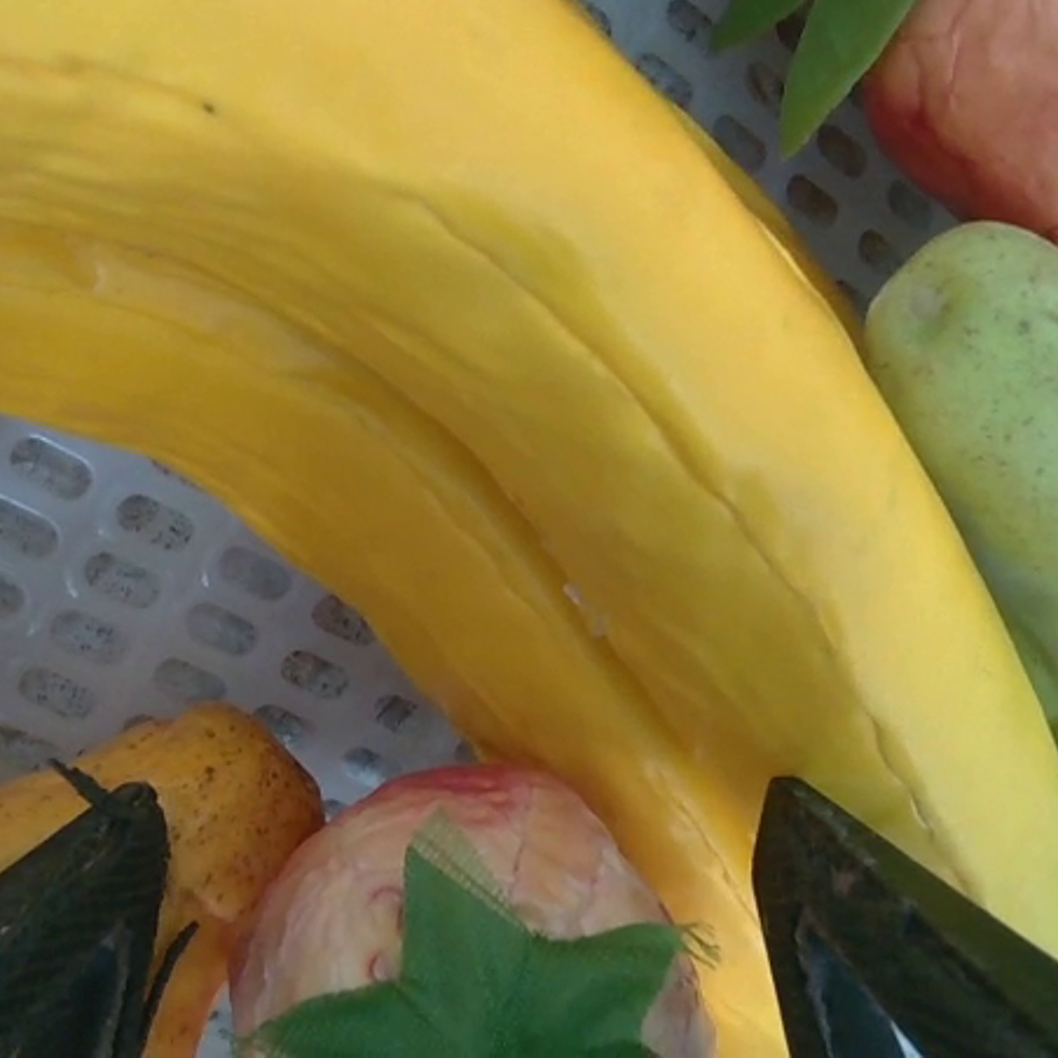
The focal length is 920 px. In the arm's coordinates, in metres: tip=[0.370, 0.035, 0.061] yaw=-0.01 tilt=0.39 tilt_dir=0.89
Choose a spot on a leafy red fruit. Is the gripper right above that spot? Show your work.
Leafy red fruit: at (481, 883)
Going straight down, the gripper lands at: (461, 832)
Offset right in the picture ≈ -0.002 m
Offset up in the picture ≈ 0.002 m
Picture right, in the arm's axes = (cos(yaw), sin(yaw)) = (cos(-0.01), sin(-0.01)) = (1.000, -0.010)
Picture up, in the arm's axes = (-sin(yaw), cos(yaw)) = (0.010, 1.000)
Move = offset right × picture right + offset up × picture up = -0.002 × (1.000, -0.010) + 0.002 × (0.010, 1.000) = (-0.002, 0.002) m
Target = tip + move = (0.370, 0.035) + (-0.002, 0.002) = (0.368, 0.037) m
Length of the move = √((-0.002)² + 0.002²) = 0.003 m
Lined up (within 0.02 m)? 0.003 < 0.02, so yes
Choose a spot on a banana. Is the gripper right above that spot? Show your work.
Banana: at (387, 403)
Going straight down, the gripper lands at: (461, 832)
Offset right in the picture ≈ -0.006 m
Offset up in the picture ≈ 0.044 m
Picture right, in the arm's axes = (cos(yaw), sin(yaw)) = (cos(-0.01), sin(-0.01)) = (1.000, -0.010)
Picture up, in the arm's axes = (-sin(yaw), cos(yaw)) = (0.010, 1.000)
Move = offset right × picture right + offset up × picture up = -0.006 × (1.000, -0.010) + 0.044 × (0.010, 1.000) = (-0.006, 0.044) m
Target = tip + move = (0.370, 0.035) + (-0.006, 0.044) = (0.364, 0.079) m
Length of the move = √((-0.006)² + 0.044²) = 0.044 m
Lined up (within 0.02 m)? 0.044 ≥ 0.02, so no
